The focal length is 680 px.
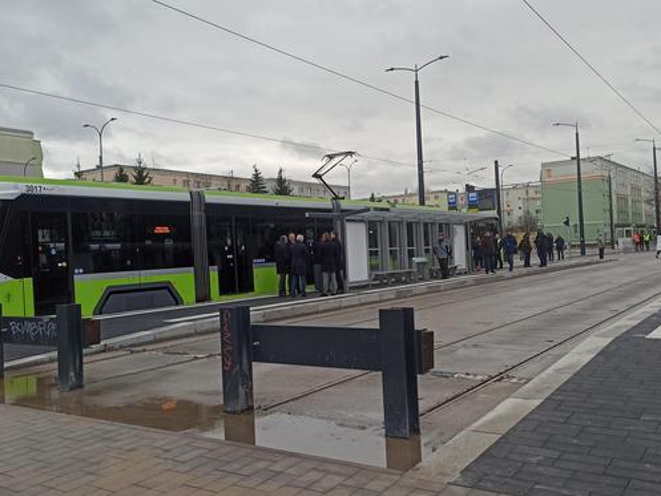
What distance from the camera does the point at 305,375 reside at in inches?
309

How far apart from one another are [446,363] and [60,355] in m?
4.47

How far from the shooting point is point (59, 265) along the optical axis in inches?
527

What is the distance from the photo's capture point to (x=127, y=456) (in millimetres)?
4774

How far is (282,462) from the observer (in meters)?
4.55

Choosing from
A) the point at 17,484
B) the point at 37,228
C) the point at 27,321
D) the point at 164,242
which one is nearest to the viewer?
the point at 17,484

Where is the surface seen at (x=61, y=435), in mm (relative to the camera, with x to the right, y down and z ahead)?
(-2186, 1527, 5452)

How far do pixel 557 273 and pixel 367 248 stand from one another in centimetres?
1134

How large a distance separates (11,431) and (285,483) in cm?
286

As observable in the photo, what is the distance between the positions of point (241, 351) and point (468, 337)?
5404 mm

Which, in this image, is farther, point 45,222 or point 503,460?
point 45,222

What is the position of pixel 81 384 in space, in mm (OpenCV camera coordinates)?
(-2751, 1516, 7420)

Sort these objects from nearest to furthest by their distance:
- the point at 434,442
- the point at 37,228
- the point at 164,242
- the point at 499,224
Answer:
1. the point at 434,442
2. the point at 37,228
3. the point at 164,242
4. the point at 499,224

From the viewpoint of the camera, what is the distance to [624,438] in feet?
15.8

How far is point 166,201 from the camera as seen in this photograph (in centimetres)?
1593

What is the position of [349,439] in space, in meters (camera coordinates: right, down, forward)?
(0.14, 1.46, 5.21)

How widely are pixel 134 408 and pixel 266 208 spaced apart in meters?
12.6

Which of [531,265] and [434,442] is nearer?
[434,442]

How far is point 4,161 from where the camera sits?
7055 cm

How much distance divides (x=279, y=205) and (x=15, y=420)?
13609 mm

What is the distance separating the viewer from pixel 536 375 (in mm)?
7244

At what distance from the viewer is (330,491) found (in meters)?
3.96

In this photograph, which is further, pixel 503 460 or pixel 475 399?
pixel 475 399
